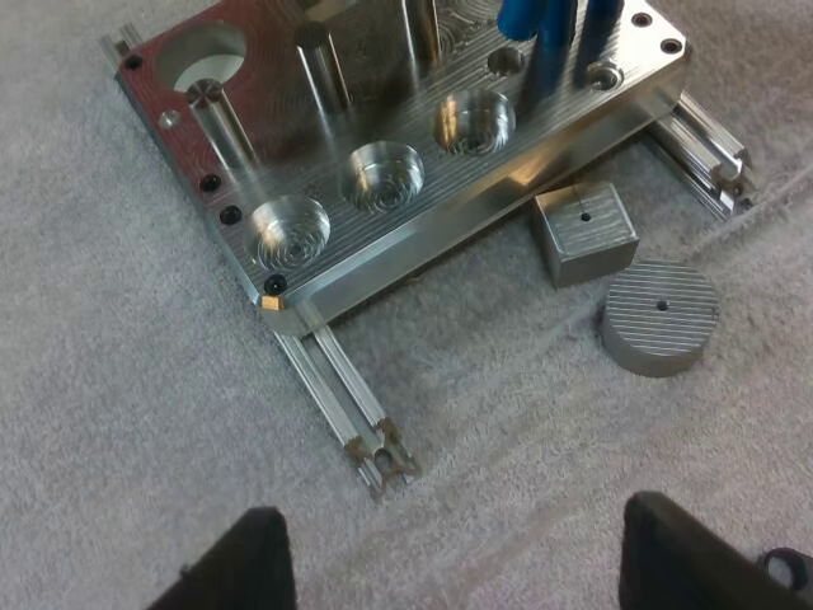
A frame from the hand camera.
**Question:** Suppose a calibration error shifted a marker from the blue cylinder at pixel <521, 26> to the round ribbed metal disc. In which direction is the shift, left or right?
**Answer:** Right.

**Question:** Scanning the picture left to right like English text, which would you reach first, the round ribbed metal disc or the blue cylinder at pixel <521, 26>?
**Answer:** The blue cylinder.

